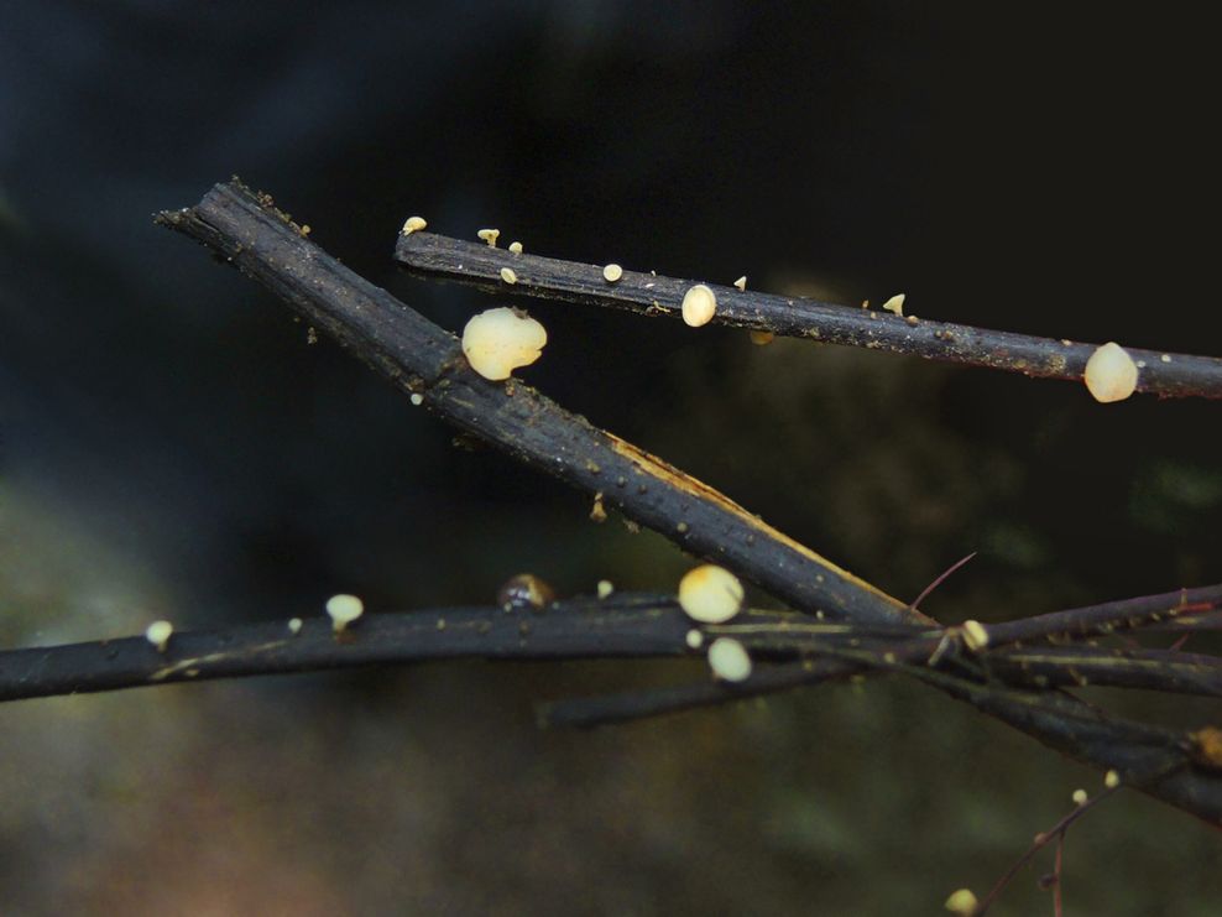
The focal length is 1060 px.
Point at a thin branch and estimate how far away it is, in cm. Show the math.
Pixel: (516, 410)
Edge pixels: (170, 212), (924, 620)
Span in pixels = √((924 − 170)² + (620 − 212)²) = 857 px
Physical span ≈ 4.0 cm
Distance = focal length × physical span ÷ span in pixels = 1060 × 4.0 ÷ 857 = 4.9 cm
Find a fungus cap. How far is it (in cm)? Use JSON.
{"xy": [502, 342], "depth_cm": 4.8}
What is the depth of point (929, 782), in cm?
6.6
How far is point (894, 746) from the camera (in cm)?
6.7
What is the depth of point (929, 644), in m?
0.044
